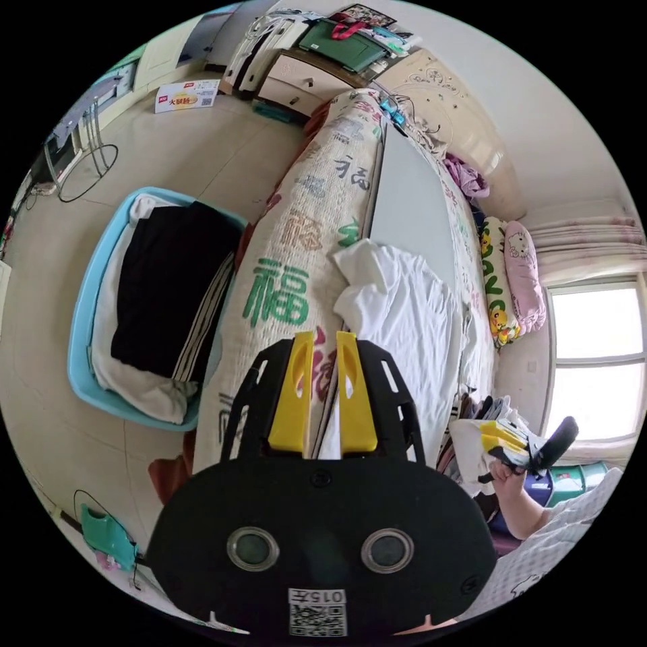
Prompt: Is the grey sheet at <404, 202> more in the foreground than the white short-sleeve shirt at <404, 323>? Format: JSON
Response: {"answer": false}

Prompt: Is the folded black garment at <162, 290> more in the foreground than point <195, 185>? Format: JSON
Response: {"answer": true}

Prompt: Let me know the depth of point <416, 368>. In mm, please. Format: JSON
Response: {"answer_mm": 439}

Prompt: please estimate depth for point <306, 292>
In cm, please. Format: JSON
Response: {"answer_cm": 31.3}

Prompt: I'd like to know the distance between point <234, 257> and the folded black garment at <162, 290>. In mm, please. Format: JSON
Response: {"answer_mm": 193}

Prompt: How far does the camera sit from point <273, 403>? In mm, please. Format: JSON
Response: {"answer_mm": 73}

